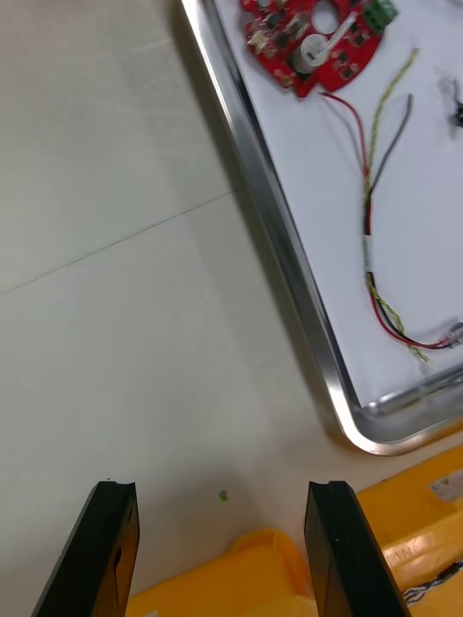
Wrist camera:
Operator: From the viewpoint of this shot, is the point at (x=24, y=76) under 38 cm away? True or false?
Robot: true
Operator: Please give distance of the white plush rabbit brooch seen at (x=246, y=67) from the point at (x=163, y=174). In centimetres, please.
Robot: This photo doesn't show any white plush rabbit brooch.
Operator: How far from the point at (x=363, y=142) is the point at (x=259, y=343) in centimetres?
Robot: 14.5 cm
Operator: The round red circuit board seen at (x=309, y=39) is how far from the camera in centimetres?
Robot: 21.4 cm
